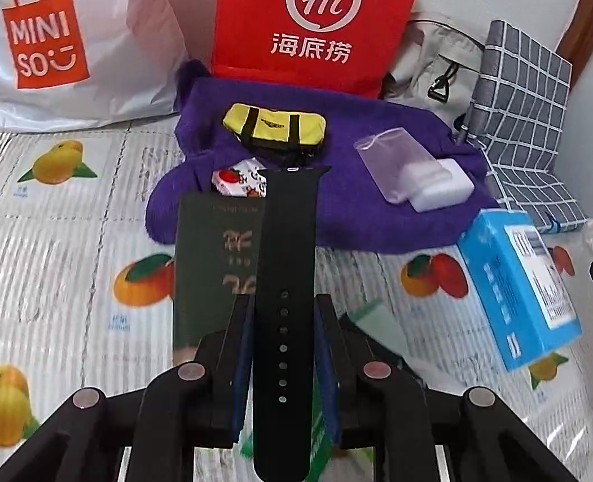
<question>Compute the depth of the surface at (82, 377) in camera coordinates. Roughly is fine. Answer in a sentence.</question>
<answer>The estimated depth of the surface at (82, 377) from the camera is 196 mm.</answer>
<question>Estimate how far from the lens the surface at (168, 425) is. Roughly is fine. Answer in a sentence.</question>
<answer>Looking through the camera, the surface at (168, 425) is about 58 mm away.</answer>
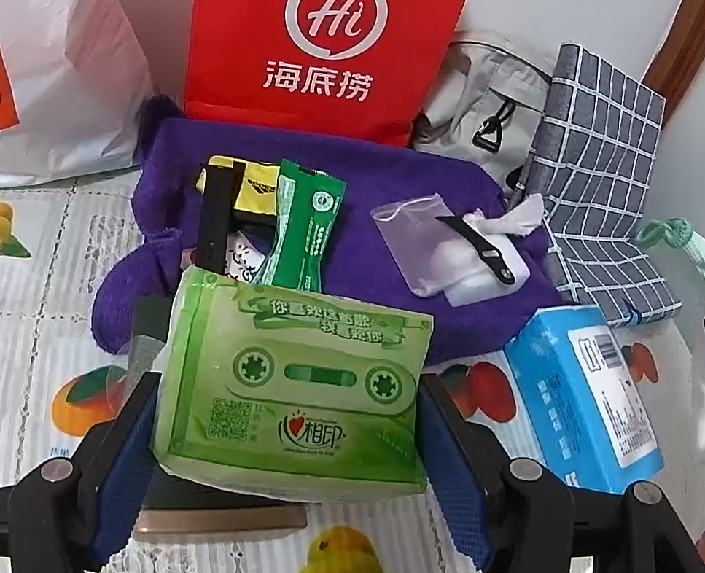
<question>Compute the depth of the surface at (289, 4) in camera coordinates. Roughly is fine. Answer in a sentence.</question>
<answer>The estimated depth of the surface at (289, 4) from the camera is 301 mm.</answer>
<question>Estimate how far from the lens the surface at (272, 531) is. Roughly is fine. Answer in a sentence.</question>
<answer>Looking through the camera, the surface at (272, 531) is about 176 mm away.</answer>
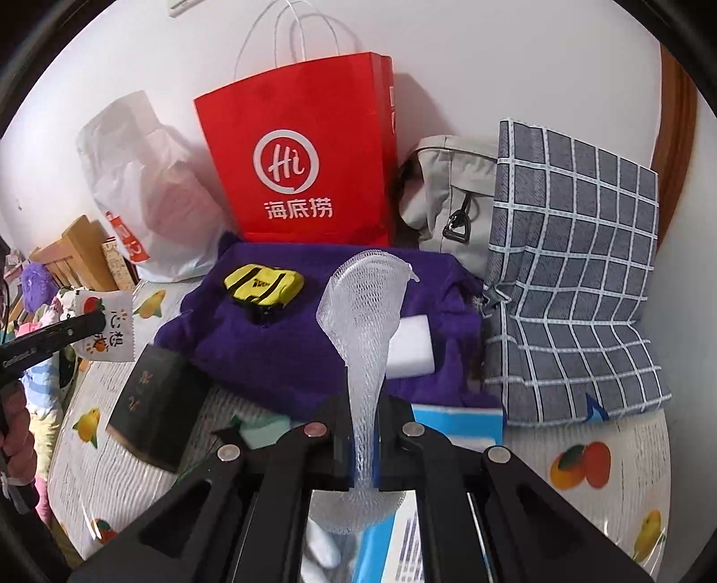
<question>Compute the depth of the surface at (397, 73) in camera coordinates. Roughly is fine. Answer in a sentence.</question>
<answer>The estimated depth of the surface at (397, 73) from the camera is 278 mm.</answer>
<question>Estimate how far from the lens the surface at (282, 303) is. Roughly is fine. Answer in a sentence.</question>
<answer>Looking through the camera, the surface at (282, 303) is about 318 mm away.</answer>
